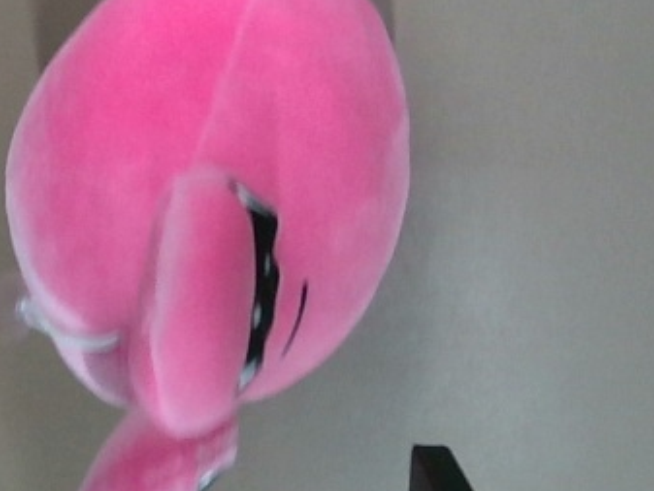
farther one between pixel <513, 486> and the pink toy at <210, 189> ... pixel <513, 486>
